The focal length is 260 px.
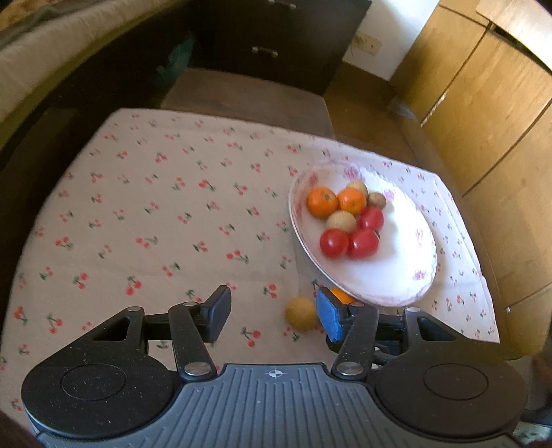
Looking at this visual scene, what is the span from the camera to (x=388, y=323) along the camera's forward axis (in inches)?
3.55

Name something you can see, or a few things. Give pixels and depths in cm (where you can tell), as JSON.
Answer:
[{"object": "dark drawer chest", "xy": [276, 41], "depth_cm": 71.1}, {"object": "cherry-print cloth", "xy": [155, 221], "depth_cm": 21.7}, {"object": "orange", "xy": [340, 296]}, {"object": "brown fruit", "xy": [301, 313], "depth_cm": 20.0}]

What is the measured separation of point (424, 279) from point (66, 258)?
346 mm

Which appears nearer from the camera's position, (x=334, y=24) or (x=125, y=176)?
(x=125, y=176)

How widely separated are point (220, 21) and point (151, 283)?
0.87 metres

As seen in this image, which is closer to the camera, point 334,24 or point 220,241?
point 220,241

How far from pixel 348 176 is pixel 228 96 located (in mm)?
231

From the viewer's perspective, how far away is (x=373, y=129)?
999mm

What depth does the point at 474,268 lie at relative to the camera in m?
0.31

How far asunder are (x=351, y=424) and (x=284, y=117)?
0.40 metres

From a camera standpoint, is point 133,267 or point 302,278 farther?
point 302,278

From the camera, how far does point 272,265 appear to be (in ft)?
0.76

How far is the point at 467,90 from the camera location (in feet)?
2.19

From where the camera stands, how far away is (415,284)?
0.24 metres

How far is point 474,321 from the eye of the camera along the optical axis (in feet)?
0.87

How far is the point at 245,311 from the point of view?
20.0 cm

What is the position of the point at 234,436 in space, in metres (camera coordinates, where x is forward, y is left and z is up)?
(0.037, 0.008, -0.038)

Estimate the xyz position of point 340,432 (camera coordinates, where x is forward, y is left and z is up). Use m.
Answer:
(0.038, -0.013, -0.038)
